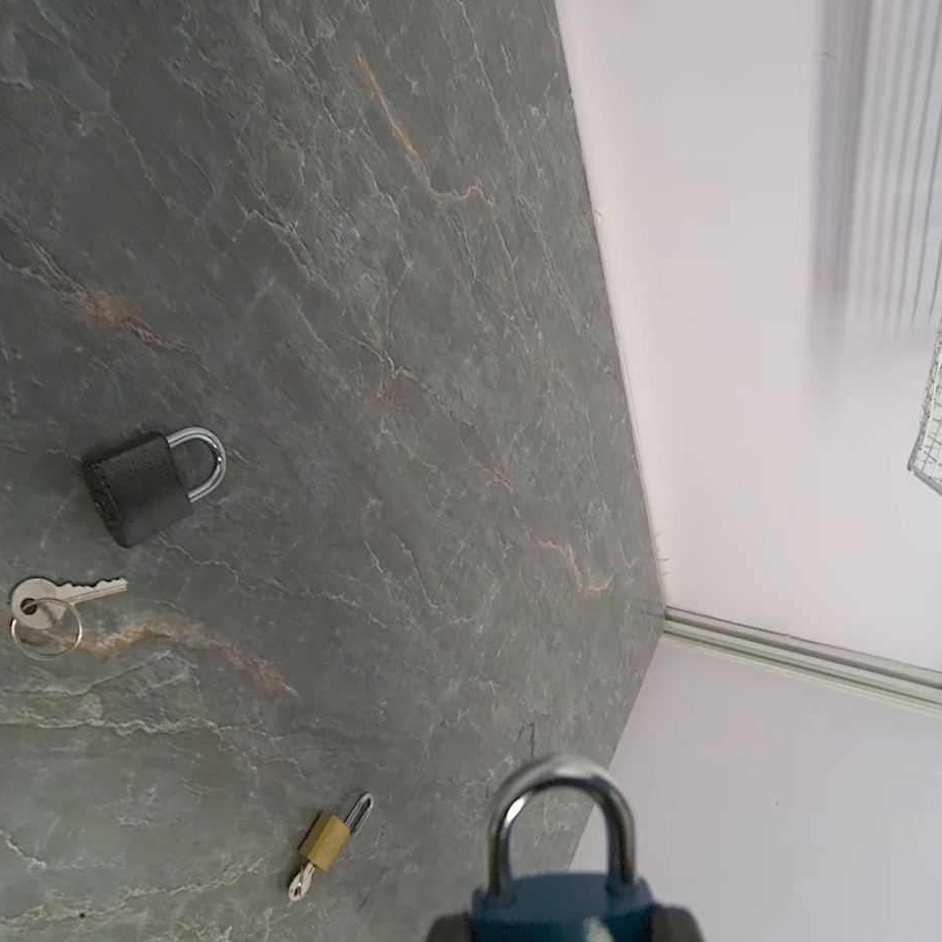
**If the black padlock @ (143, 496) were slid straight toward the blue padlock @ (557, 925), would it move left or right across the image?**
Right.

**In the camera's view, which way would the blue padlock @ (557, 925) need to slide to line up with the black padlock @ (143, 496): right or left?**
Left.

**If this image were a map with north pointing down, which of the blue padlock @ (557, 925) or the black padlock @ (143, 496) would lie further north?**
The blue padlock.

**Flicking between left and right images of a stereo camera here, which would appear to jump more: the black padlock @ (143, 496) or the blue padlock @ (557, 925)?**
The blue padlock.

